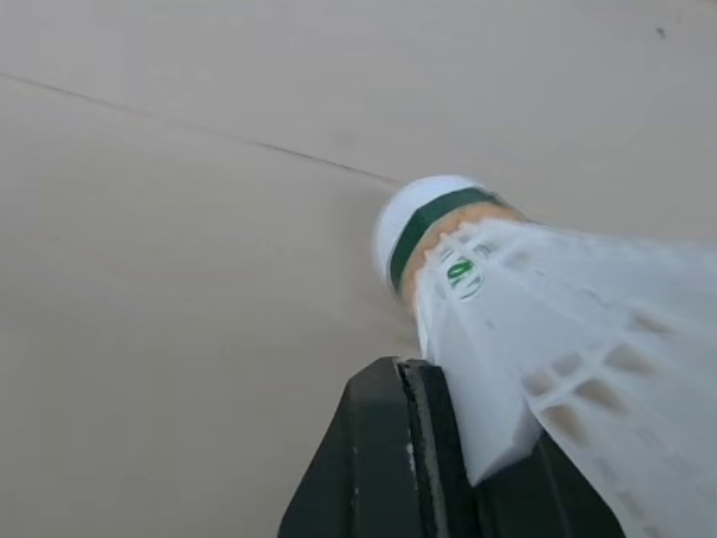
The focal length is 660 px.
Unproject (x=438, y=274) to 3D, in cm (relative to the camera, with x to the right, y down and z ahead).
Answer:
(1.4, 0.1, 11.1)

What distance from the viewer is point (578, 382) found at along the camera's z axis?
0.10 meters

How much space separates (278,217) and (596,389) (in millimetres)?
70

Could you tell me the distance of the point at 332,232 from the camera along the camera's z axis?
0.438 ft

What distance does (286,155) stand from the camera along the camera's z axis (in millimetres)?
150

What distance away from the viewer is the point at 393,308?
122 millimetres

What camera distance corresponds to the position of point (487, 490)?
6.2 cm

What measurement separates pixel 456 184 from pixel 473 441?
71mm

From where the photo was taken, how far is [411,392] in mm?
74

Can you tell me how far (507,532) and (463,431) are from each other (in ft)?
0.04

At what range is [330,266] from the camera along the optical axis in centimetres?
12.7

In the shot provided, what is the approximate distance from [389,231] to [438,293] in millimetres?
23

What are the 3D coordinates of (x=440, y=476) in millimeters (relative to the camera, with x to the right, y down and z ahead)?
(8, 20, 62)

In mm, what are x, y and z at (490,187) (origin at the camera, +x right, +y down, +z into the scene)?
(29, -18, 145)

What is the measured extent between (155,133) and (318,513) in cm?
11.6

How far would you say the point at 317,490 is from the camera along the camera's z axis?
63mm

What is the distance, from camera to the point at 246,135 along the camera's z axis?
6.13 inches
